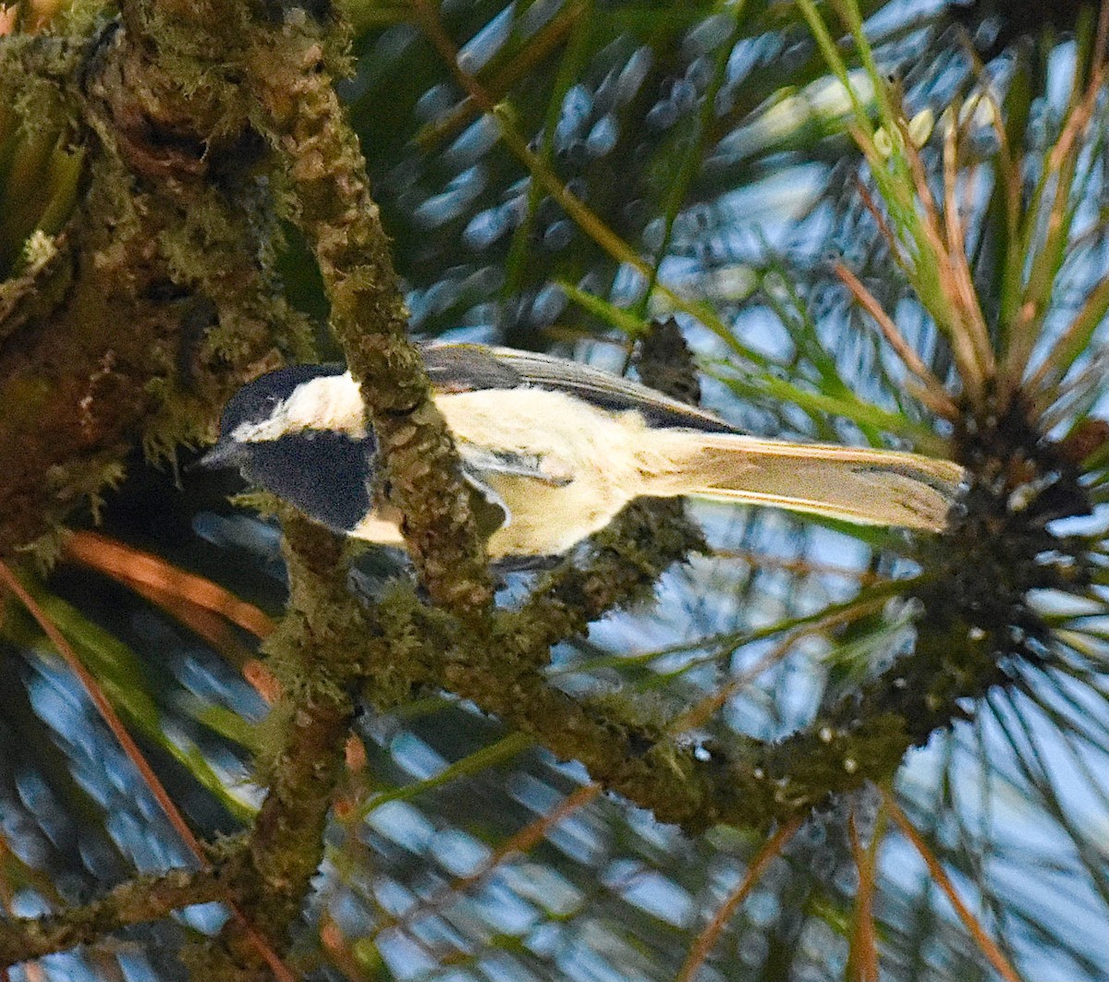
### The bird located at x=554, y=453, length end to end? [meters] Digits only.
0.117

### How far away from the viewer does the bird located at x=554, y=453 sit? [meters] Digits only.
0.332

